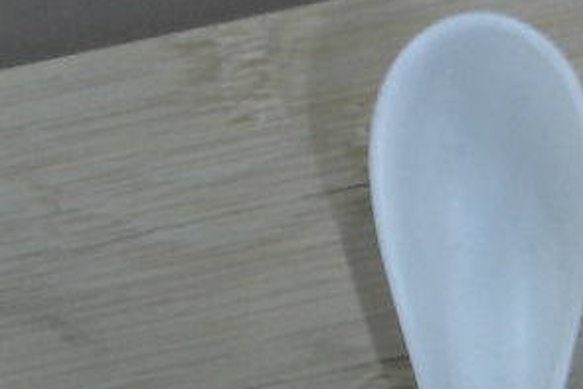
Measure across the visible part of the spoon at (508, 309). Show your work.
Actual span ≈ 3.0 cm
Edge pixels: (396, 309), (582, 309)
Apparent span = 582 − 396 = 186 px
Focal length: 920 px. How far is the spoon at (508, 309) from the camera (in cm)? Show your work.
Distance from the camera = focal length × actual span / apparent span = 920 × 3.0 / 186 = 14.8 cm
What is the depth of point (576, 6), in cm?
16.3
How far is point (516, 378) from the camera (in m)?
0.146
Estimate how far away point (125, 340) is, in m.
0.159
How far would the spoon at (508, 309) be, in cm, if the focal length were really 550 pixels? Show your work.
Distance from the camera = focal length × actual span / apparent span = 550 × 3.0 / 186 = 8.9 cm
